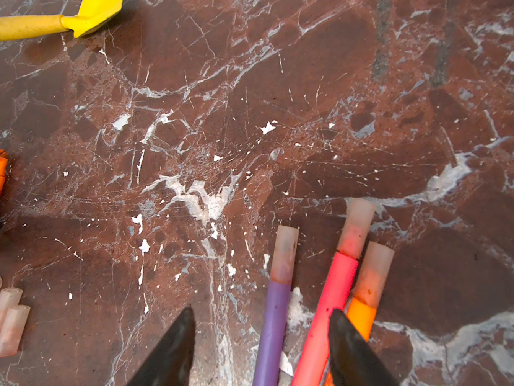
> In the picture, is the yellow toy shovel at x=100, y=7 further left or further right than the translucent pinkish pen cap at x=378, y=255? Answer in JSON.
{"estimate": "left"}
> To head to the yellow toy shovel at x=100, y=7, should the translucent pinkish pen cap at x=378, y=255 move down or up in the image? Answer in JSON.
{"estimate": "up"}
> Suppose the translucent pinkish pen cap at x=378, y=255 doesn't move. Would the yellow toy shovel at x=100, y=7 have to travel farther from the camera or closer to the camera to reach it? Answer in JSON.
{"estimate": "closer"}
